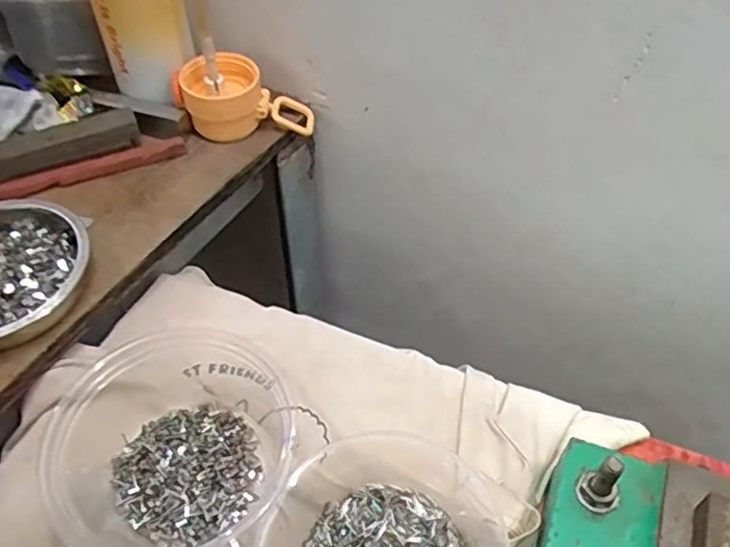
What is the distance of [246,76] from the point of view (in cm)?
56.0

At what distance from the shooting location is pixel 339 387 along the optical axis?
1.406 feet

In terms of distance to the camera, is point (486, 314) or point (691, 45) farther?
point (486, 314)

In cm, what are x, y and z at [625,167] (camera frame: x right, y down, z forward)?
(19.2, -7.8, 46.3)

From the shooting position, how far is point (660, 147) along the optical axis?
0.437 metres

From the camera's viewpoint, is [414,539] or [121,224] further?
[121,224]

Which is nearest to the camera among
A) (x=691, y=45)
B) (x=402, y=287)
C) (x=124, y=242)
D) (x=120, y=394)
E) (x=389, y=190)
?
(x=691, y=45)

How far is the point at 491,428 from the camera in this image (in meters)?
0.402

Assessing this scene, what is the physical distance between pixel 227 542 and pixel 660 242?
0.381m

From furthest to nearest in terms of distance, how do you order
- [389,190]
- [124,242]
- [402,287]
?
1. [402,287]
2. [389,190]
3. [124,242]

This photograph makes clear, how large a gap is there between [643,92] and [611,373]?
1.027ft

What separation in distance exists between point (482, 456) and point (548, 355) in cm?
27.5

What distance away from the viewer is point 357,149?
600mm

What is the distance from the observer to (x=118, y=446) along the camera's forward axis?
15.57 inches

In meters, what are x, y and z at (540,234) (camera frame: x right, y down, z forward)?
(0.153, -0.034, 0.547)

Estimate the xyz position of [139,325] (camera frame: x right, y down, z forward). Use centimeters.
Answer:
(-16.7, 3.8, 46.6)

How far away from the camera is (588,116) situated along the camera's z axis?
1.467 feet

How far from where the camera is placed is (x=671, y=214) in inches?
18.52

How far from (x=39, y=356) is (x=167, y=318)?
0.288 ft

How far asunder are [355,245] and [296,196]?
9.8cm

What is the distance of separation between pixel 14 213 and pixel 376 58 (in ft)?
1.023

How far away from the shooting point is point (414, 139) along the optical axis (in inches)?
22.48

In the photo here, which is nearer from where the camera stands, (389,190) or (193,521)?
(193,521)
